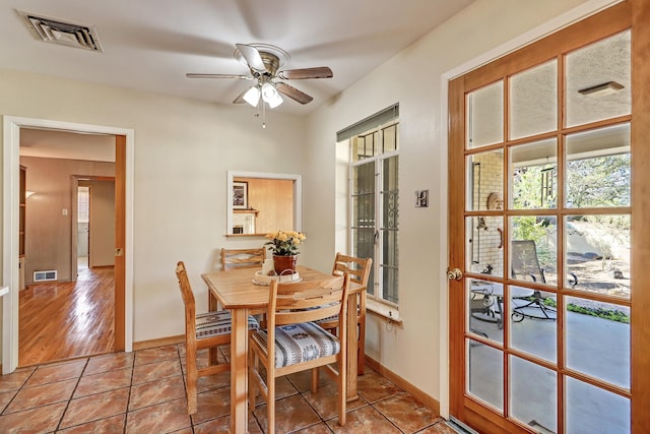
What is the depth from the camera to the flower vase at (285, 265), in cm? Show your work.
Opposite edges: (273, 264), (296, 264)
Physical span parallel to the image plane ≈ 17.4 cm
Apparent span = 296 - 273 = 23 px
Focal length ≈ 310 px
Depth = focal length × physical span / apparent span = 310 × 17.4 / 23 = 234.5 cm
